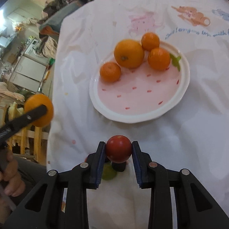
Operator: How far away from the viewer does the red tomato at (119, 148) sit?
Robot: ~10.8 centimetres
Operator: What depth would a depth sensor at the camera report for the plate at (140, 88)?
Robot: ~19.5 centimetres
Operator: Checking: how far is the spot at pixel (129, 28) from my camera right now?
Robot: ~24.5 centimetres
